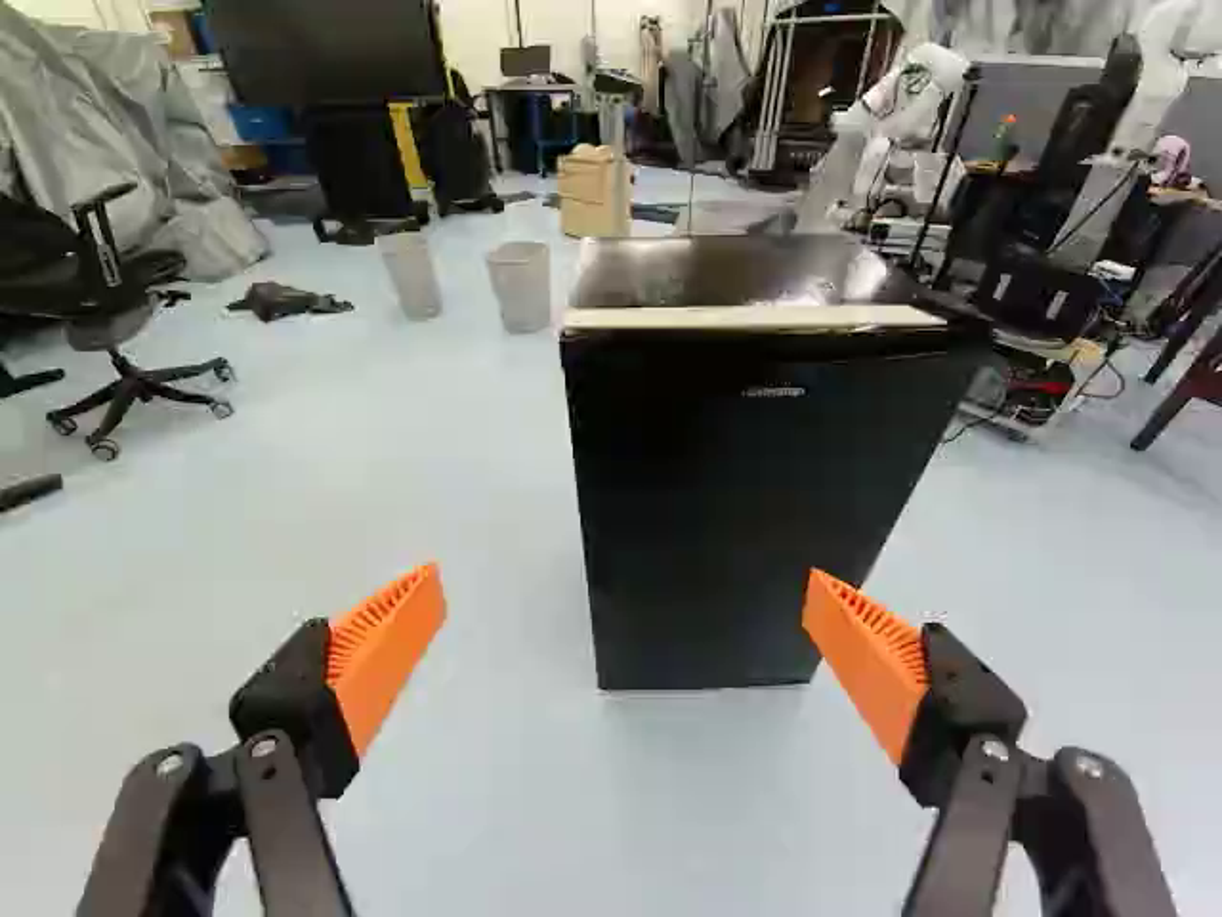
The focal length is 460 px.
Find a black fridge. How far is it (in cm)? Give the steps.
Pixel: (764, 497)
Endpoints: (576, 469), (934, 449)
Span in the image = sqrt((934 - 576)**2 + (469 - 449)**2) = 359 px
Actual span ~ 45.8 cm
Depth = focal length * actual span / span in the image = 460 * 45.8 / 359 = 58.7 cm
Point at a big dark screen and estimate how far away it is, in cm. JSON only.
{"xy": [327, 46], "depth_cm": 290.4}
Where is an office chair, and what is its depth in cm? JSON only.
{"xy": [115, 308], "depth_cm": 146.5}
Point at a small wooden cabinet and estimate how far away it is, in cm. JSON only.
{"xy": [594, 191], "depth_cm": 325.8}
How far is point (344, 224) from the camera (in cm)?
390.0
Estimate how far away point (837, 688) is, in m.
0.977
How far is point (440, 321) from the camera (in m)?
2.524
